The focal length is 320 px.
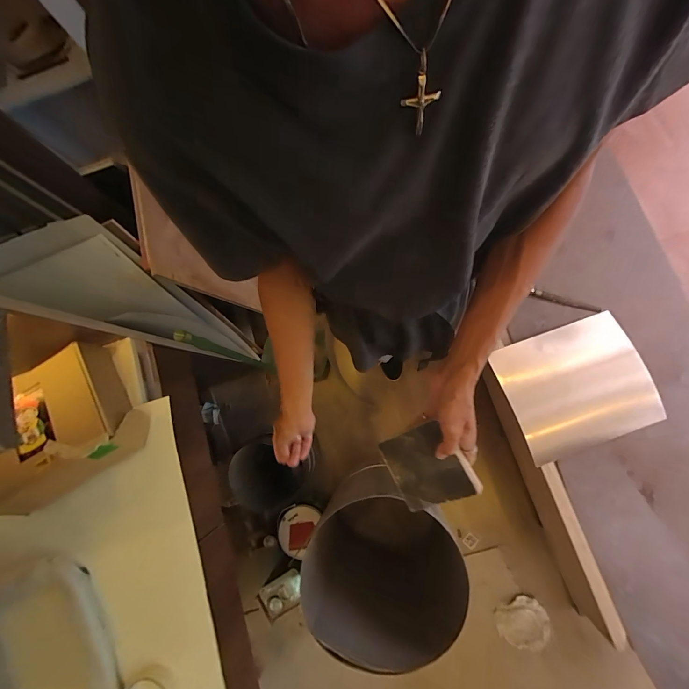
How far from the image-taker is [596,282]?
101.0cm

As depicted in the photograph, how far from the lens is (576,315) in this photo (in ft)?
3.261

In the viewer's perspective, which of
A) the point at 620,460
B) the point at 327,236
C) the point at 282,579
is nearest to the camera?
the point at 327,236

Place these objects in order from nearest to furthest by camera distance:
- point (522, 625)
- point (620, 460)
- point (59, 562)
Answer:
point (59, 562)
point (620, 460)
point (522, 625)

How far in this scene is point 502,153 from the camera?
210 millimetres

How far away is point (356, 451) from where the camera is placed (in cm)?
118.6

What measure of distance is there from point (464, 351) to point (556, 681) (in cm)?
154.2

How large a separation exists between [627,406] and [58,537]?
1.420m

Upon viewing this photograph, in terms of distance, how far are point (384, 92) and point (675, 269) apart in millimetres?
1329

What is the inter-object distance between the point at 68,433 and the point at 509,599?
1493mm

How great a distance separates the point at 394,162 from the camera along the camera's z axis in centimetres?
20.1

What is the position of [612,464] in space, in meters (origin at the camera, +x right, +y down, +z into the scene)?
(0.777, 0.349, 0.921)

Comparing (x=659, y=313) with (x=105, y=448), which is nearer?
(x=105, y=448)

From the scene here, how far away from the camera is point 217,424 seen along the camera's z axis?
1308 millimetres

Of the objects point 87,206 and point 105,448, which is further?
point 87,206

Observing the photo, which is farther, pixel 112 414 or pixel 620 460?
pixel 620 460

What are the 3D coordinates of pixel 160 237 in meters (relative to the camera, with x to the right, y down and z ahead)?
(-0.472, -0.274, 0.816)

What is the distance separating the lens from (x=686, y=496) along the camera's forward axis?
34.34 inches

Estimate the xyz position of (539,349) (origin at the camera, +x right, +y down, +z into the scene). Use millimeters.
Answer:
(602, 15, 980)

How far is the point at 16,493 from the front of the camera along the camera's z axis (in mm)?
517

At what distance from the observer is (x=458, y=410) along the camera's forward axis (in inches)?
15.70

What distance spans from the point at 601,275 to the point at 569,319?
188mm

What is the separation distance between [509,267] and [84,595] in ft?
2.895
